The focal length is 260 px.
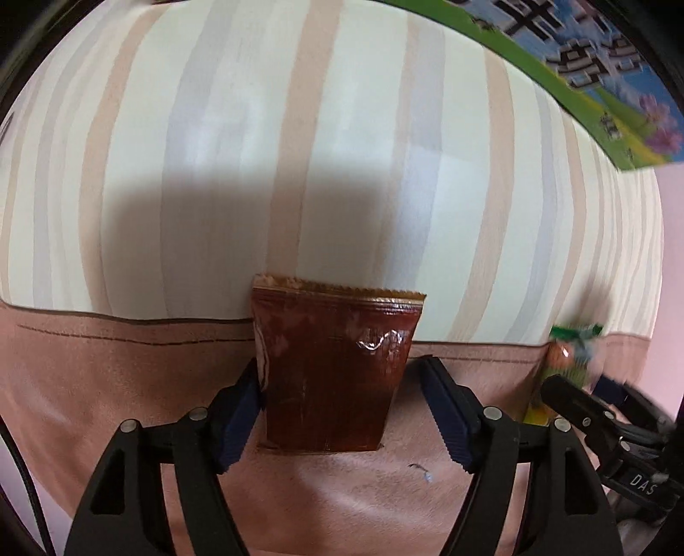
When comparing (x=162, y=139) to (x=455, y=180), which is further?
(x=455, y=180)

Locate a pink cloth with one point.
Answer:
[107,384]

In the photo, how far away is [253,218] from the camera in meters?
0.075

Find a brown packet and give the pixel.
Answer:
(329, 372)

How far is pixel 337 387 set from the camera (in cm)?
8.7

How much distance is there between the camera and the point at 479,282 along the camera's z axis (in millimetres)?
94

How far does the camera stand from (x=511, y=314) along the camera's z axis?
0.102 m

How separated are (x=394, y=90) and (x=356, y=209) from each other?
0.139ft

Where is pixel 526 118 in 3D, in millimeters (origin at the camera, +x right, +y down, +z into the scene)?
(77, -72, 72)

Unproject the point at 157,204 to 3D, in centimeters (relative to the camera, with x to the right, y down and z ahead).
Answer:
(-6.1, -2.8, 6.7)

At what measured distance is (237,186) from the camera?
0.070m

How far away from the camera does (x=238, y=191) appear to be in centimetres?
7.1

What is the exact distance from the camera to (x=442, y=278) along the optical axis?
0.091 metres

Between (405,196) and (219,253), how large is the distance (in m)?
0.062

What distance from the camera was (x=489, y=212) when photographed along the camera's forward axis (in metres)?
0.084

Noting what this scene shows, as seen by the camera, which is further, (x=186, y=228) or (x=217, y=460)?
(x=186, y=228)

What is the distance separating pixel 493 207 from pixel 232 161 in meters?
0.091

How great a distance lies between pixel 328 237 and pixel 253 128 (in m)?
0.042

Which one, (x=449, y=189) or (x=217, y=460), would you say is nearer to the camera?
(x=217, y=460)
